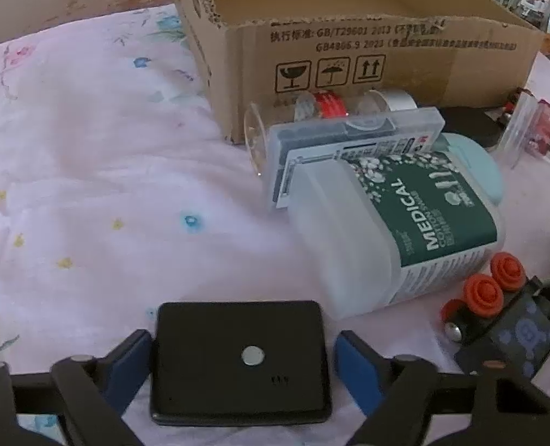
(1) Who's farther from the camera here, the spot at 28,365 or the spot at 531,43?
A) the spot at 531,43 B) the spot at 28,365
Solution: A
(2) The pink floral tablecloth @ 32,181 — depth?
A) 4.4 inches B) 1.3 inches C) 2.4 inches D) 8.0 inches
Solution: D
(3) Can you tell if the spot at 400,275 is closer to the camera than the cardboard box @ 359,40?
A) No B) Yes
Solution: B
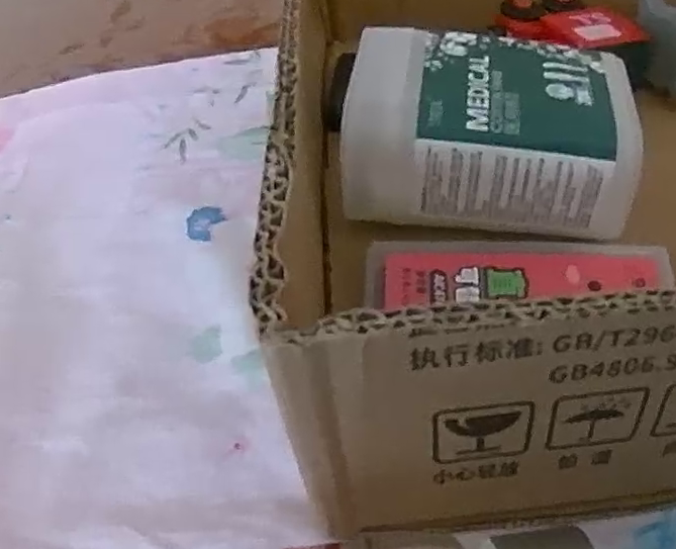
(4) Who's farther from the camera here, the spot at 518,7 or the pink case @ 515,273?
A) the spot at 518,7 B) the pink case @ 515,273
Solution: A
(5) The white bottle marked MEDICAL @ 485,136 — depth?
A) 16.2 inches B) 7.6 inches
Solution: B
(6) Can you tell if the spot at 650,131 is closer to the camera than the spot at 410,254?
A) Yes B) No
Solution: B
